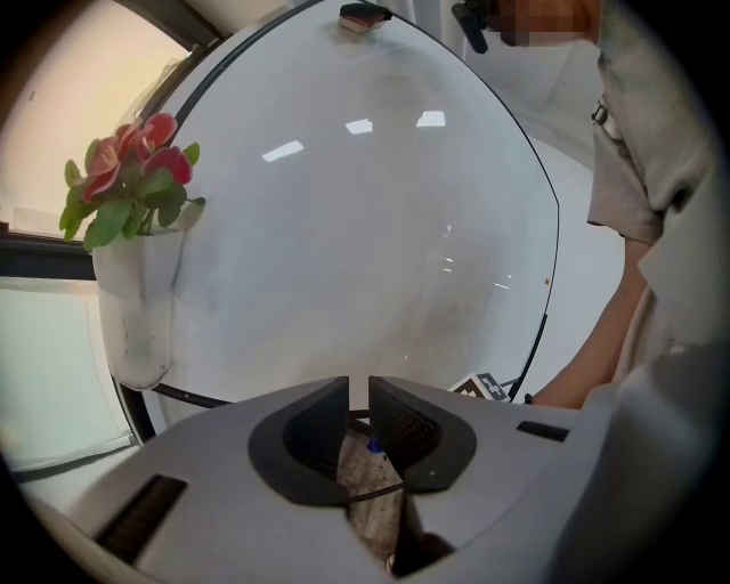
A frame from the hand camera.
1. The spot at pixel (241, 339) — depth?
17.2cm
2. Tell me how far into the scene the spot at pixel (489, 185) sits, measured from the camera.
27.8cm
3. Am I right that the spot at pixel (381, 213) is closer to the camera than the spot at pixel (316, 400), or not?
No
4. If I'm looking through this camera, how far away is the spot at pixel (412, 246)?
23.0cm
